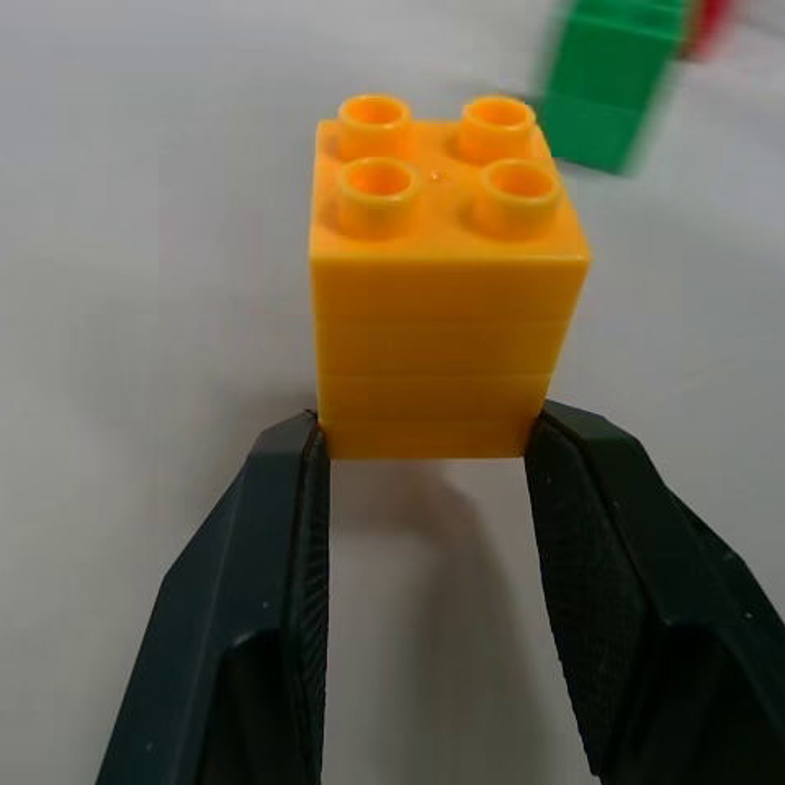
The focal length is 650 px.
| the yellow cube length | 5.1 cm. |
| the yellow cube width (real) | 3.3 cm. |
